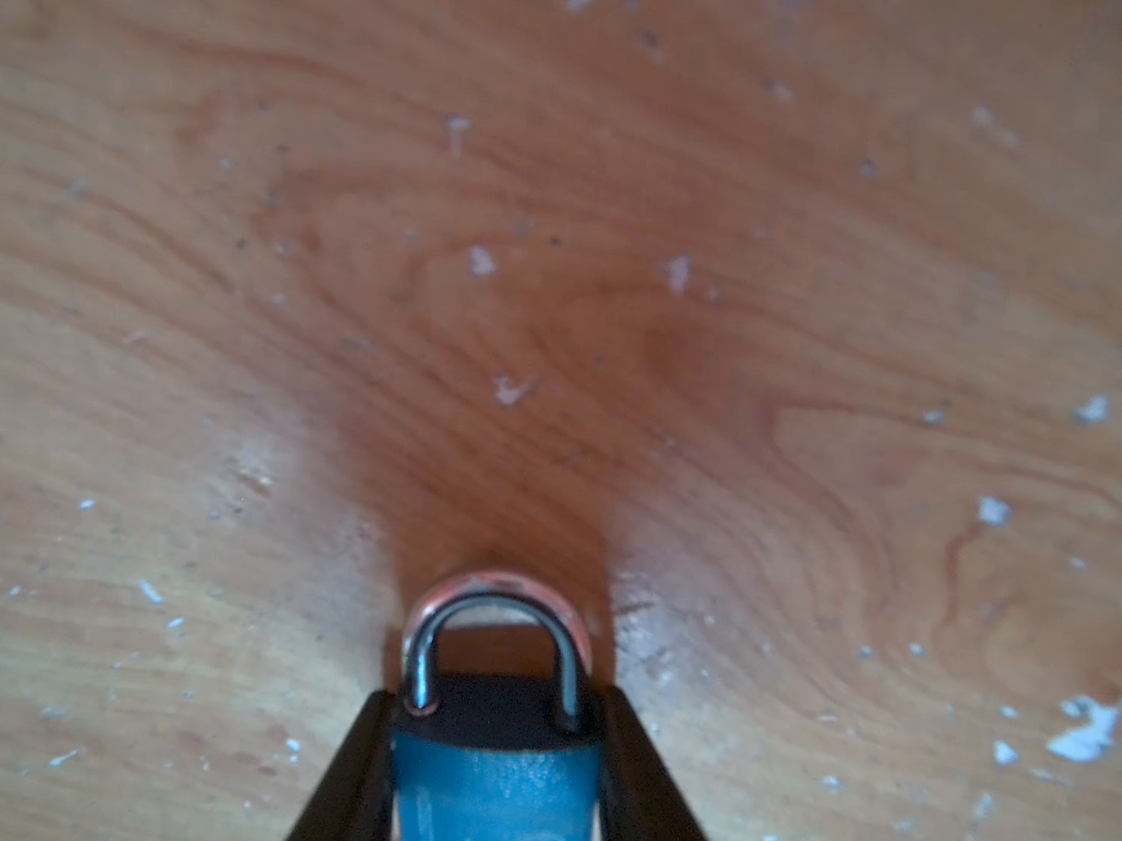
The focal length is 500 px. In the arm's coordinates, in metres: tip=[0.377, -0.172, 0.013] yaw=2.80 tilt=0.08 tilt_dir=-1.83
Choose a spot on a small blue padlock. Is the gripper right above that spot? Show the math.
Small blue padlock: at (495, 805)
Where the gripper would land: (486, 719)
Offset right in the image: about 0.001 m
Offset up in the image: about -0.006 m
Image right, in the arm's axes = (cos(yaw), sin(yaw)) = (cos(2.80), sin(2.80)) = (-0.942, 0.335)
Image up, in the arm's axes = (-sin(yaw), cos(yaw)) = (-0.335, -0.942)
Move = offset right * image right + offset up * image up = 0.001 * (-0.942, 0.335) + (-0.006) * (-0.335, -0.942) = (0.001, 0.006) m
New position = tip + move = (0.377, -0.172) + (0.001, 0.006) = (0.378, -0.166) m
Distance to move = sqrt(0.001^2 + 0.006^2) = 0.006 m
Lined up (within 0.02 m)? 0.006 < 0.02, so yes
